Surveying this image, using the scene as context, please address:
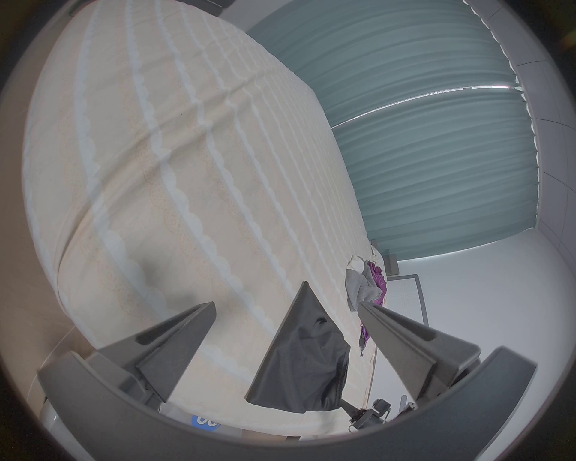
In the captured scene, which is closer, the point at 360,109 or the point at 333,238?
the point at 333,238

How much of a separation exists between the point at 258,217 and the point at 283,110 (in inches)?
14.77

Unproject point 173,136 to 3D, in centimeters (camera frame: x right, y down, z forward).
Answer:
(-13.0, -10.8, 13.7)

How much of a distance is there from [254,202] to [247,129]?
14.2cm

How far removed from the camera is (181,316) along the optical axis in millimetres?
70

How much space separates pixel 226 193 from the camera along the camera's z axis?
0.20 meters

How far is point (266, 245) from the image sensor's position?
0.24 meters

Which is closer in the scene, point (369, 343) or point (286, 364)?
point (286, 364)

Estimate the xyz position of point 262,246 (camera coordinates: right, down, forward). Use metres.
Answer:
(-0.037, 0.023, 0.232)

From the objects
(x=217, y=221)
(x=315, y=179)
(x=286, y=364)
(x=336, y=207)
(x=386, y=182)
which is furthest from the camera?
(x=386, y=182)

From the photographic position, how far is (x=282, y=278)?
0.25 metres

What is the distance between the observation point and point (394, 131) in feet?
3.58

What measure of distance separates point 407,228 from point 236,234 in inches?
74.59

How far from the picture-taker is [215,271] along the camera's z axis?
6.34 inches

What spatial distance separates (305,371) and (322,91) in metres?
1.87

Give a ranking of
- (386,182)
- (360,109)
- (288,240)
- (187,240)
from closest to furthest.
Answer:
1. (187,240)
2. (288,240)
3. (360,109)
4. (386,182)

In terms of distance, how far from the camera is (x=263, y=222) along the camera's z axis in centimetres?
24.5

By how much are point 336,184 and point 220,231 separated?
66.9 cm

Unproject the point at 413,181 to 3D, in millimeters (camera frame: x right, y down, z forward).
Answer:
(1226, -483, 1220)

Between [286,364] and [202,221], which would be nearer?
[202,221]

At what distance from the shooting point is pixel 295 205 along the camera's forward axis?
335 mm

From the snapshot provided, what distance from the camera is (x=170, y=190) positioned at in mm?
133

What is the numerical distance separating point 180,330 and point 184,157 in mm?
174
